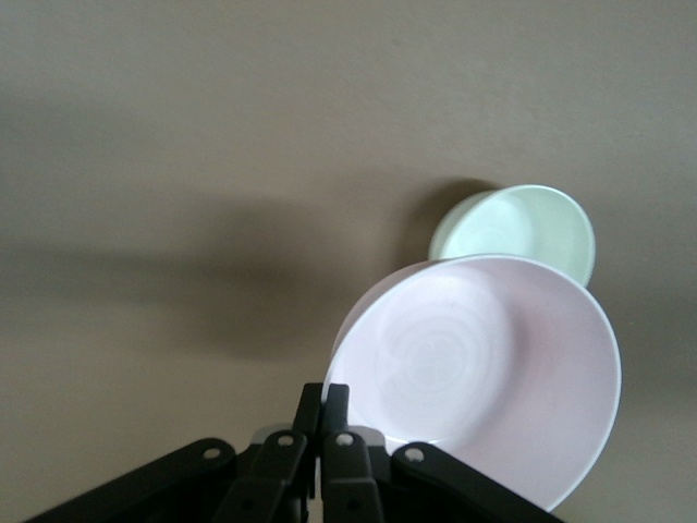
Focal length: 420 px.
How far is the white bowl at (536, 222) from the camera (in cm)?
31.3
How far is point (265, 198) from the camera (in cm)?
28.5
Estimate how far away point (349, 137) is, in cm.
28.2
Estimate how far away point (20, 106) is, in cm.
24.0
